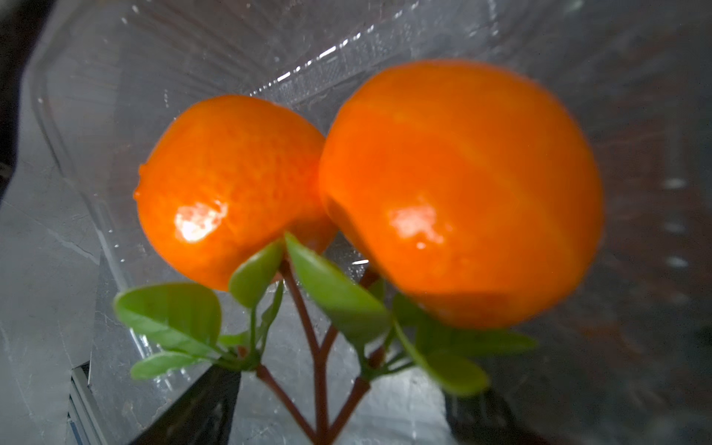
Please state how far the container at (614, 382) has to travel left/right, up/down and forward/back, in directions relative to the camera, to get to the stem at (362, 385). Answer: Left 7.6 centimetres; down 0.6 centimetres; forward 0.8 centimetres.
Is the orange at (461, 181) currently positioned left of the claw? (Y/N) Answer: N.
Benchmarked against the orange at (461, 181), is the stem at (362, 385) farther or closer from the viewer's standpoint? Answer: Farther.
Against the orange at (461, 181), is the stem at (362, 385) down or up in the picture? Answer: Down.
